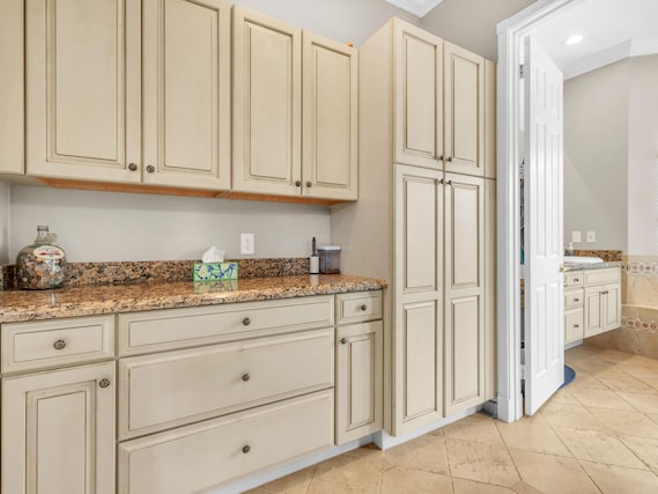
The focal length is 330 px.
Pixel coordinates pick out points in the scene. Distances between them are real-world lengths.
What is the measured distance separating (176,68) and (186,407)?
1.45 m

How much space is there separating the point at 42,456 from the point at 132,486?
0.32 meters

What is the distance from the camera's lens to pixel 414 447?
6.16ft

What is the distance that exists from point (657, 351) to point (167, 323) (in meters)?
4.31

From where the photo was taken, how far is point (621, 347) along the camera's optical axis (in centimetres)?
350

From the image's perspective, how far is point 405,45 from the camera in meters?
1.78

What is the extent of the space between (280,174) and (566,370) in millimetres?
3019

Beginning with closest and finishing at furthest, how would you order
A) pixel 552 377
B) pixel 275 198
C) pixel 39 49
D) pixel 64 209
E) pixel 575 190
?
pixel 39 49, pixel 64 209, pixel 275 198, pixel 552 377, pixel 575 190

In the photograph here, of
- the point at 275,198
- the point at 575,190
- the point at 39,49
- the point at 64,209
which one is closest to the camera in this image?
the point at 39,49

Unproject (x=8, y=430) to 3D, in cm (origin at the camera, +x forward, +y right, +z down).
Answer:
(103, -100, 57)

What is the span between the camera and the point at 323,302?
5.28ft

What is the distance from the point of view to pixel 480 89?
2.08 meters

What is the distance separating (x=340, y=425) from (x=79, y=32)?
207cm

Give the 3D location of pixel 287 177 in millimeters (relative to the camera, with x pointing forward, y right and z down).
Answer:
(1794, -225, -373)

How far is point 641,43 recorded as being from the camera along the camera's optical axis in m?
3.38

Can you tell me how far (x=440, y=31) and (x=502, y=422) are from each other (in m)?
2.80

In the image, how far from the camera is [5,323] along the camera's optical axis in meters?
1.02

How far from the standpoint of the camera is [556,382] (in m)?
2.49

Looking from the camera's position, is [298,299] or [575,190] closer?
[298,299]

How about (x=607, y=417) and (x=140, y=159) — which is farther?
(x=607, y=417)

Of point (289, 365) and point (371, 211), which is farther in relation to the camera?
point (371, 211)

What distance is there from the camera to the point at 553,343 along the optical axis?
7.94ft

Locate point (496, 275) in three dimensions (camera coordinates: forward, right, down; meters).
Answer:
(2.17, 1.07, 0.19)
